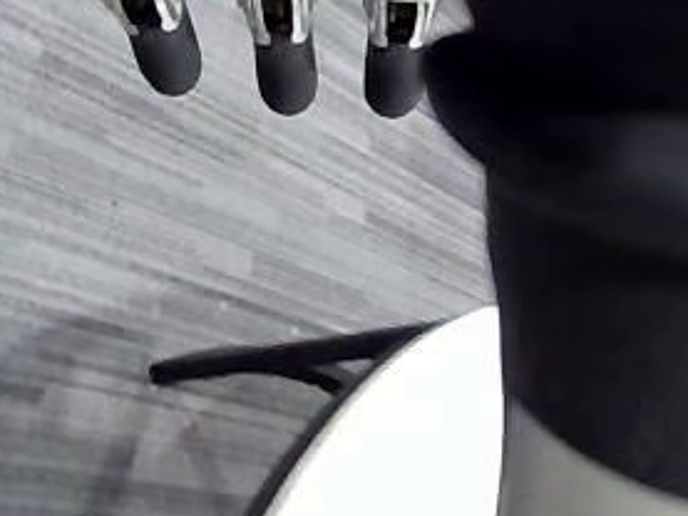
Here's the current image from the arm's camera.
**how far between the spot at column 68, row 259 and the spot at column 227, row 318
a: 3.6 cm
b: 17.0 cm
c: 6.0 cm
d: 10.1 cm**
b

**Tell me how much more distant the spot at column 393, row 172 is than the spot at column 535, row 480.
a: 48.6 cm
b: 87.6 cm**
b

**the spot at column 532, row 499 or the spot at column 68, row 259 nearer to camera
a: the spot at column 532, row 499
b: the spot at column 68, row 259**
a

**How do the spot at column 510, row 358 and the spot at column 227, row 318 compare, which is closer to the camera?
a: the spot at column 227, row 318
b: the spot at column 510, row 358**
b

